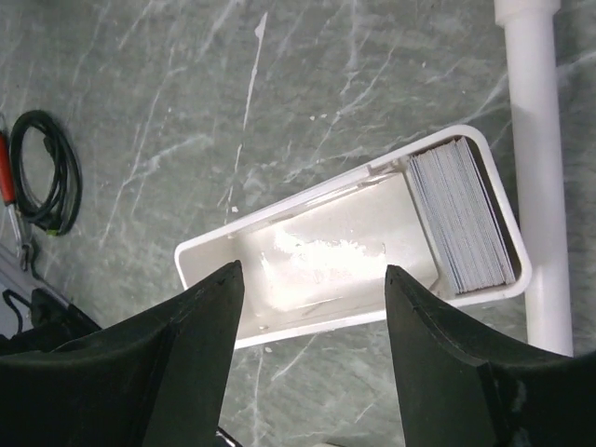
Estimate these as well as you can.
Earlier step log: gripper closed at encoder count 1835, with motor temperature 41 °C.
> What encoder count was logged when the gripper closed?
1835 counts
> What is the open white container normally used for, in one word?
Storage
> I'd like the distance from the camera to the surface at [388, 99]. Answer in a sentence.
I'd say 29.4 cm.
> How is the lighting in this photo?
Fairly dim, with a soft glare
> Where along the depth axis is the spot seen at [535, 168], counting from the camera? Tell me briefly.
Roughly 22.7 cm.
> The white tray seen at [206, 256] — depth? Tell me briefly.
Close to 36.5 cm.
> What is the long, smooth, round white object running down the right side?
It looks like a white pipe or pole.
